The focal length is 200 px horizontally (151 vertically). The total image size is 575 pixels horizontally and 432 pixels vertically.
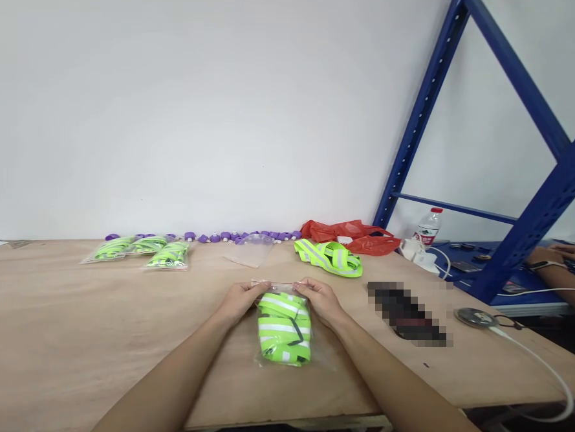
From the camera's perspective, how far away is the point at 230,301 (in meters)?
0.372

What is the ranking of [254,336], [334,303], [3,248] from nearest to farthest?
[254,336] < [334,303] < [3,248]

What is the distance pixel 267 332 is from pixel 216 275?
25.0 cm

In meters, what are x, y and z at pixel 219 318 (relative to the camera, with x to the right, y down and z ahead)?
(-0.119, 0.236, 0.335)

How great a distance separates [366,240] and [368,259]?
0.104 metres

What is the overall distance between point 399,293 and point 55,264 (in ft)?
3.246

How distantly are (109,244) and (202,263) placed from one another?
0.349m

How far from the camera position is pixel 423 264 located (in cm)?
75.9

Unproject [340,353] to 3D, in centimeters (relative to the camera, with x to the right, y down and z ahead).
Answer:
(8.3, 30.7, 37.5)

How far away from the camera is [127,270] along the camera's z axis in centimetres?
49.4

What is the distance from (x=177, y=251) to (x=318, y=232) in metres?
0.508

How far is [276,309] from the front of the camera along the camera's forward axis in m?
0.376

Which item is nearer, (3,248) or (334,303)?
(334,303)

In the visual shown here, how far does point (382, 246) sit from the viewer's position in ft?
2.656

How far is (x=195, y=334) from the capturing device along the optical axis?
298mm

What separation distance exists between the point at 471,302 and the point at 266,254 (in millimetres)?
518

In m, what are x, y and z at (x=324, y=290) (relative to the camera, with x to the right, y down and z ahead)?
(0.067, 0.199, 0.436)

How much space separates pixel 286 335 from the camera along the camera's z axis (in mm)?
346

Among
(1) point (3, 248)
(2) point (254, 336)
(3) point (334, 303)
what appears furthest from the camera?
(1) point (3, 248)

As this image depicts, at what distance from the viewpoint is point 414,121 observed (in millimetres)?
743

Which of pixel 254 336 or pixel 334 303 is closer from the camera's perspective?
pixel 254 336

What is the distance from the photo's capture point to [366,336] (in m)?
0.366
